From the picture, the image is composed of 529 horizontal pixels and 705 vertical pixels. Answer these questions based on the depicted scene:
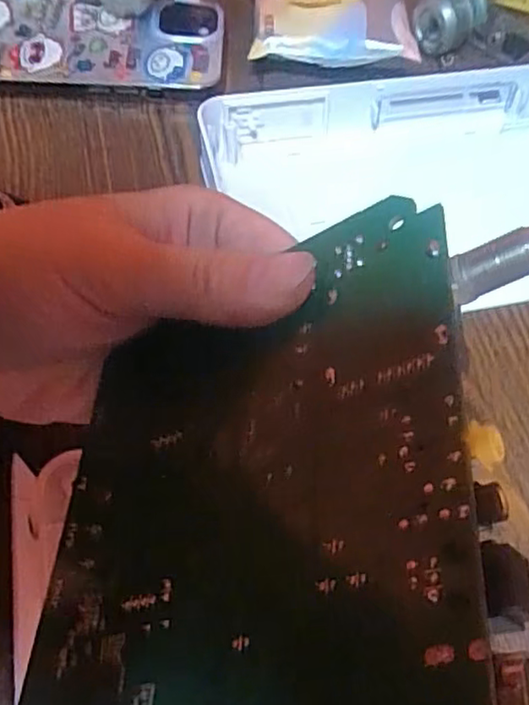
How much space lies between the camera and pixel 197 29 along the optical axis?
13.93 inches

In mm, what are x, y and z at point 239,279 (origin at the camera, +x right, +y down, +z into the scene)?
(-5, -15, 142)

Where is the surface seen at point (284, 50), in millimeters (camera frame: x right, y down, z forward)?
(12, -149, 343)

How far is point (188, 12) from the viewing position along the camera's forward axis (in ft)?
1.177

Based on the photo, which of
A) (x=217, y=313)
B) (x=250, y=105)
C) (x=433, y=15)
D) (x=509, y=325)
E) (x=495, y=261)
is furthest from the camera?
(x=433, y=15)

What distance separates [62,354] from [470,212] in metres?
0.224

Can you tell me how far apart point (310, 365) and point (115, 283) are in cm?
5.3

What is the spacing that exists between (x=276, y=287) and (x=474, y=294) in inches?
1.63

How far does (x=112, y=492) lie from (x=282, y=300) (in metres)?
0.061

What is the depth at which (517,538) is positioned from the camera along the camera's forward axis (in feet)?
0.706

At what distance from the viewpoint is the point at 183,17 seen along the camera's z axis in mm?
358

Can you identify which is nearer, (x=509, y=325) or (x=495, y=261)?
(x=495, y=261)

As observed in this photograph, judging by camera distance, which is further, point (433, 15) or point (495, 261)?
point (433, 15)

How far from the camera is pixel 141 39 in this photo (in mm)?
353

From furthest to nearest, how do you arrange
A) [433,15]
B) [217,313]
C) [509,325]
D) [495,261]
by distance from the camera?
[433,15] > [509,325] > [217,313] > [495,261]

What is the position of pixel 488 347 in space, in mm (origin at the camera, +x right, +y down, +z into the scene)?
(93, -2, 259)

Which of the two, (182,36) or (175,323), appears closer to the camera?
(175,323)

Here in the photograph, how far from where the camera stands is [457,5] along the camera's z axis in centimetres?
34.3

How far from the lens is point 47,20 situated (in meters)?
0.363

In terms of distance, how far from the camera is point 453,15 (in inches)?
13.54

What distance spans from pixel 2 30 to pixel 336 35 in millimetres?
169

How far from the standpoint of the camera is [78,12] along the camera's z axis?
0.364m
